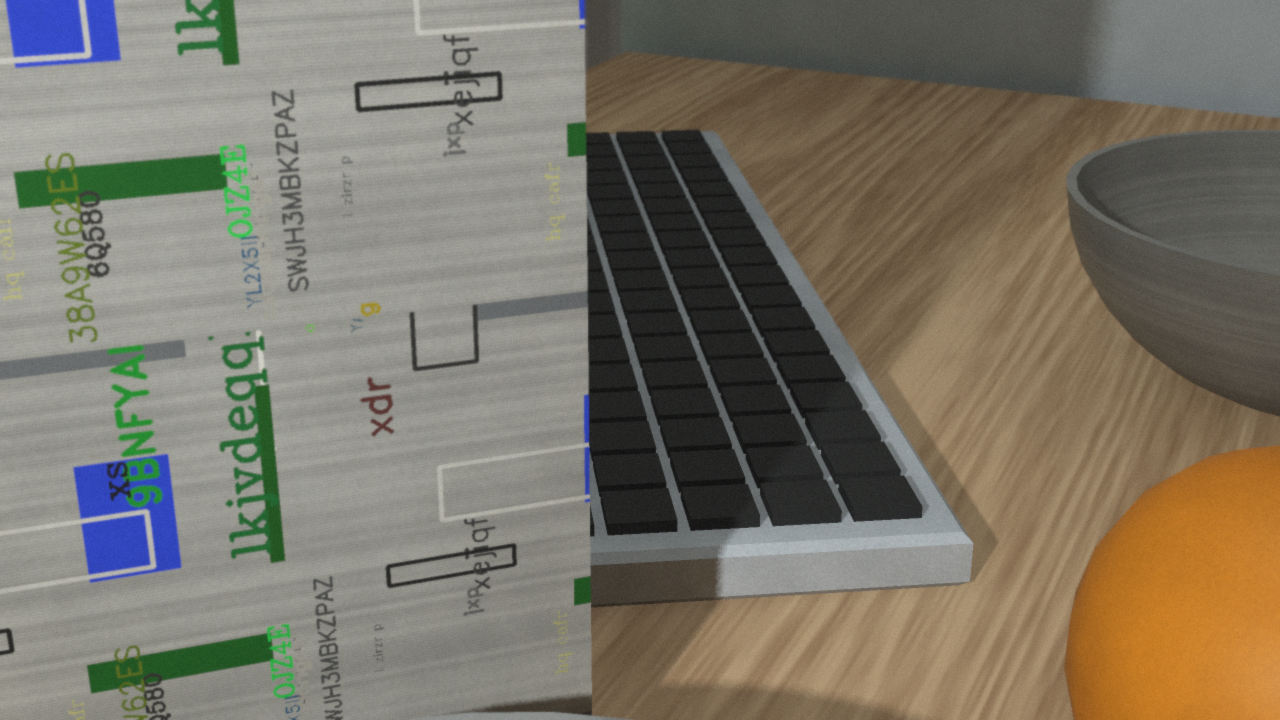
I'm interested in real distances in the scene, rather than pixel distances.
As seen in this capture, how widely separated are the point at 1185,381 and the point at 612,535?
20.7cm

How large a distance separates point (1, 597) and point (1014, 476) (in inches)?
10.35

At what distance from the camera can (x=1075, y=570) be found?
1.276ft

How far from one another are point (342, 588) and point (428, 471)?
25mm

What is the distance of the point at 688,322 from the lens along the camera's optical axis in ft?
1.630

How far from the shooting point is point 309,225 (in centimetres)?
25.7

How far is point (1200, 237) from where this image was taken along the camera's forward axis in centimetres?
53.9

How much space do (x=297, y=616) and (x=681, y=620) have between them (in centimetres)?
11.0

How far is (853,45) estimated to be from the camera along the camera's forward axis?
87.3 centimetres

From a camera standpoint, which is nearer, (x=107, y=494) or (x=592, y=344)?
(x=107, y=494)

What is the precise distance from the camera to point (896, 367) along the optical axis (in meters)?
0.501

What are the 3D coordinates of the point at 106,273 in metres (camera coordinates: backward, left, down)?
(-0.250, 0.080, -0.013)

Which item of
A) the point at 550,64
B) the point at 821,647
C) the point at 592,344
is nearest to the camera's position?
the point at 550,64

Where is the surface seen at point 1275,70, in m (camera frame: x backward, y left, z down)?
(-0.790, -0.303, -0.138)

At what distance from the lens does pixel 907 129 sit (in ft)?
2.490

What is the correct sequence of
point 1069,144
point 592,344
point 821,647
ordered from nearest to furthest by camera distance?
point 821,647 < point 592,344 < point 1069,144

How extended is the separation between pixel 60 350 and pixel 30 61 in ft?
0.145

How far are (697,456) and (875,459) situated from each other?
4.3cm

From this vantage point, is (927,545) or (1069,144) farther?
(1069,144)

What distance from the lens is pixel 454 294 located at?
27.0 centimetres

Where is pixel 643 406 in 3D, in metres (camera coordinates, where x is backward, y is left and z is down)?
(-0.433, -0.001, 0.012)

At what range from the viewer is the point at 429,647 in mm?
293

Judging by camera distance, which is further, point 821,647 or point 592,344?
point 592,344
